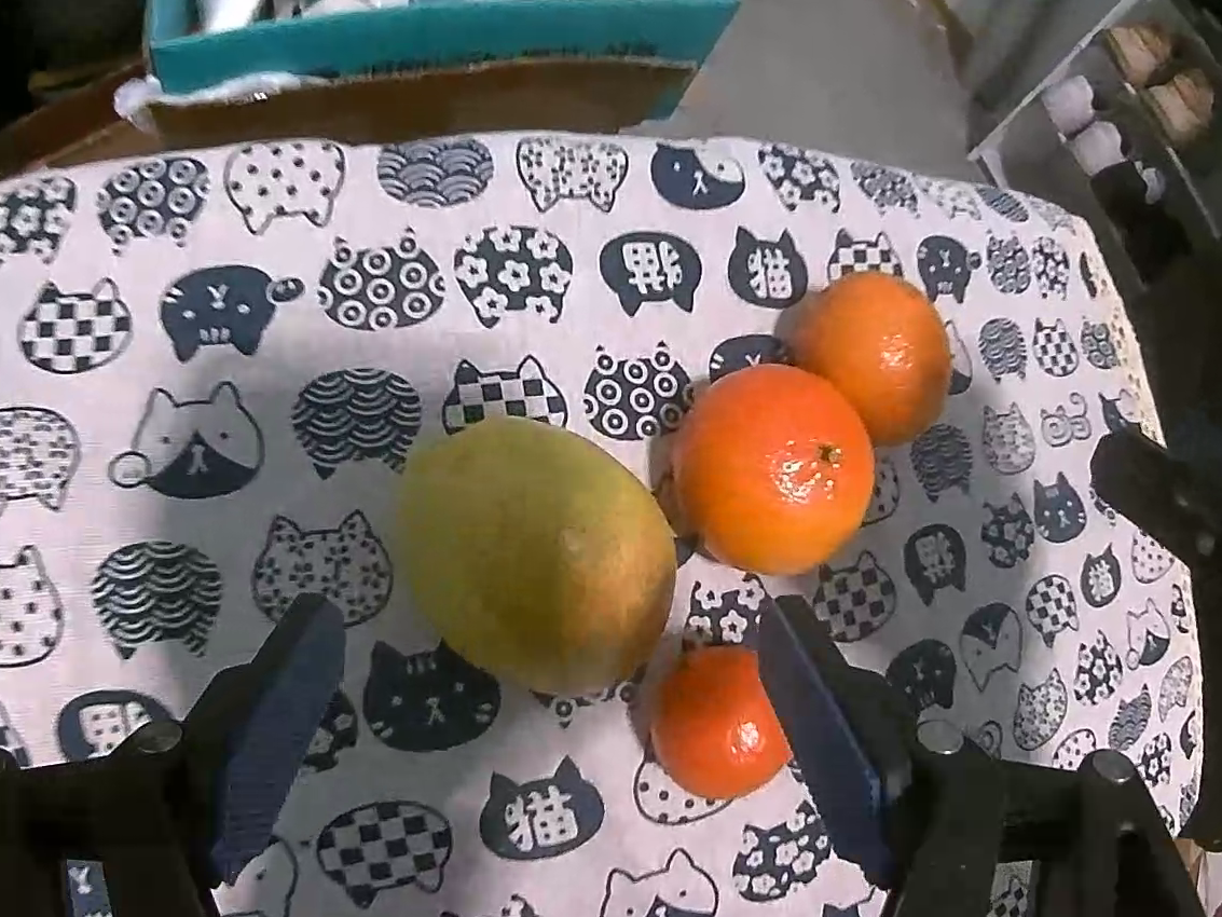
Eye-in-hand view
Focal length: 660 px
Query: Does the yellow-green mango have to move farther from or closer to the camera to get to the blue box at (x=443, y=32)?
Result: farther
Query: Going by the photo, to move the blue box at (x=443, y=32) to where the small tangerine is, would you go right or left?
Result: right
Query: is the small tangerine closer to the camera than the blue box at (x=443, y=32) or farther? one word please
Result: closer
